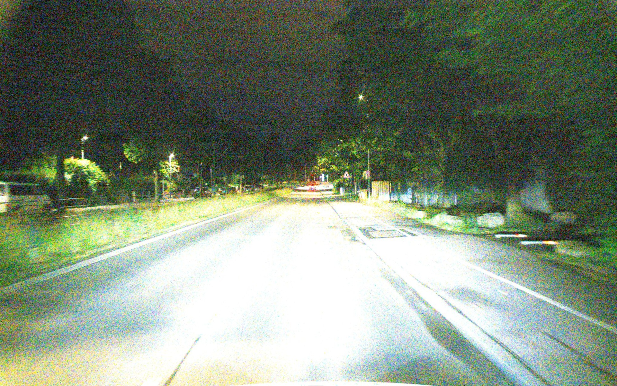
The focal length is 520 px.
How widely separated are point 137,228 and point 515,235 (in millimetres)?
10478

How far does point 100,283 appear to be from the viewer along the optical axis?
8.16m

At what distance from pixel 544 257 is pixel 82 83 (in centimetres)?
2667

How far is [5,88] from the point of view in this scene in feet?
113

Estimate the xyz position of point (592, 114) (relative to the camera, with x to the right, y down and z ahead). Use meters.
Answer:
(4.23, -1.09, 7.87)

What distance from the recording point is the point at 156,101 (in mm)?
48439

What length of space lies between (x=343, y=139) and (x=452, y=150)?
24949 mm

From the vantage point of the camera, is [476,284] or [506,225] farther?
[506,225]

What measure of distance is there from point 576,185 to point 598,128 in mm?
1143

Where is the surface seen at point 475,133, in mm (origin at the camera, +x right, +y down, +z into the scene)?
(9185, -3052, 29428)

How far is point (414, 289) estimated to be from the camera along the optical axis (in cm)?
799

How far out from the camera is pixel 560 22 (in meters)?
5.26

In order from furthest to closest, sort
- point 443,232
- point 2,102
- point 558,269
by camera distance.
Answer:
point 2,102 > point 443,232 > point 558,269

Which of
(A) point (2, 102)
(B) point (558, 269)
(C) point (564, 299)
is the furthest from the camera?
(A) point (2, 102)

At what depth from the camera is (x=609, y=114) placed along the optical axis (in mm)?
7470

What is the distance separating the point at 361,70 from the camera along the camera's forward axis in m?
18.9

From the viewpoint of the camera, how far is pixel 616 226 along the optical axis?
7623 millimetres

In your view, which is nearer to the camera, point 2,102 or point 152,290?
point 152,290

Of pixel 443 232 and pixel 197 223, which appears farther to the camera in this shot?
pixel 197 223

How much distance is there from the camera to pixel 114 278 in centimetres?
858

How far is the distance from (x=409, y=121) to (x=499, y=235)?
13669 millimetres

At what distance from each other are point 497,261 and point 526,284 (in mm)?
2327

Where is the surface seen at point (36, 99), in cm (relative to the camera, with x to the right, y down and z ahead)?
(-1530, -473, 2865)
